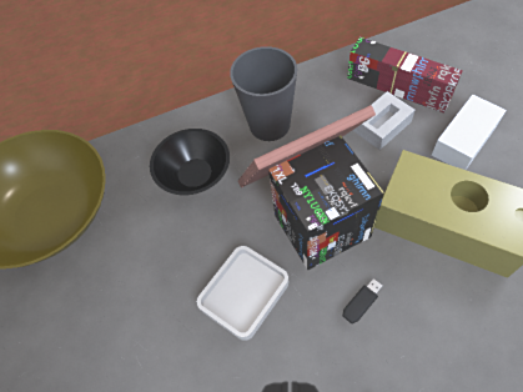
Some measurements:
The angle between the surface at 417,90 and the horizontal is 90 deg.
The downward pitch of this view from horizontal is 59 deg.
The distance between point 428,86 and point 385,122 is 7.3 cm.
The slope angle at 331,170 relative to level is 0 deg.
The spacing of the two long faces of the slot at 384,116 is 1.5 cm.
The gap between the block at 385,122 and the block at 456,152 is 4.5 cm.
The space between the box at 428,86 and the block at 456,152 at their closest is 1.9 cm.
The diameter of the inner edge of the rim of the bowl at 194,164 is 8.6 cm.
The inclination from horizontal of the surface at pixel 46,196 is 0 deg.
